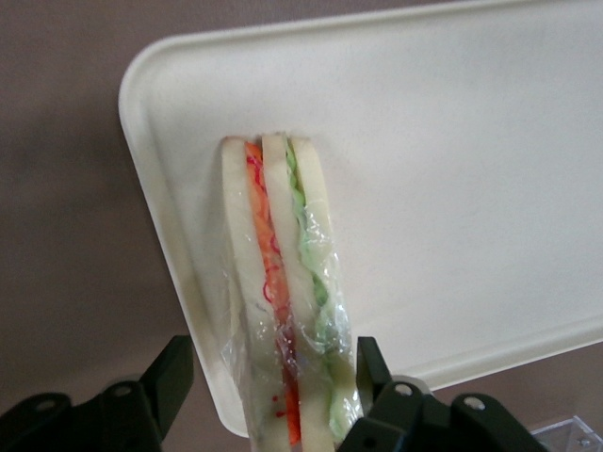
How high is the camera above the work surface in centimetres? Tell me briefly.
The camera is at 20.0 cm.
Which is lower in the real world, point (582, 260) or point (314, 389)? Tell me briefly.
Point (582, 260) is lower.
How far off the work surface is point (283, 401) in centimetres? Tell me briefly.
Its height is 8.8 cm.
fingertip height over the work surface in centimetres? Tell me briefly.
The drop is 7.1 cm.
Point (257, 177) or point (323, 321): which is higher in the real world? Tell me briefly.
It's point (323, 321).
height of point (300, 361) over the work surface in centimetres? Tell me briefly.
Its height is 8.2 cm.
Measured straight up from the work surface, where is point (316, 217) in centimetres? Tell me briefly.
Its height is 5.4 cm.
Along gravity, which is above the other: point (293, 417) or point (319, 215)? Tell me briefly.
It's point (293, 417).
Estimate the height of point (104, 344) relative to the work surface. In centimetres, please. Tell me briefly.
It's 0.0 cm up.
